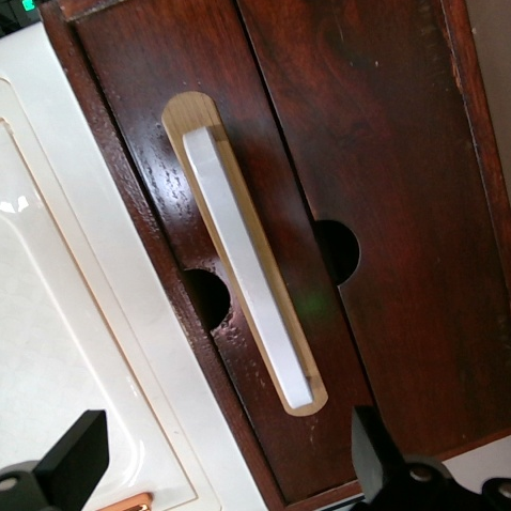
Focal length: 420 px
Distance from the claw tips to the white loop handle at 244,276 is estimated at 6.6 cm.
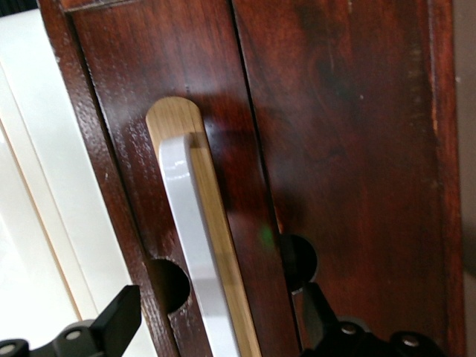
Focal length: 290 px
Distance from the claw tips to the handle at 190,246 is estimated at 3.3 cm.
